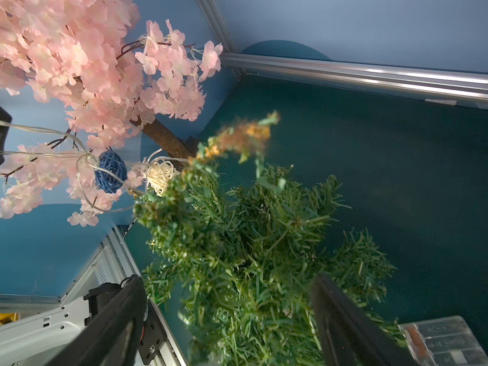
### What's the horizontal offset of the blue ball at x=110, y=172 from the tool tip in this view? Use a full sentence.
I need to move sideways to line up with the blue ball at x=110, y=172, and the move is 9 inches left.

### What is the remaining forward travel for the fingers to reach the blue ball at x=110, y=172? Use a full sentence.
Measured along the approach axis, the fingertips are short of the blue ball at x=110, y=172 by 11 inches.

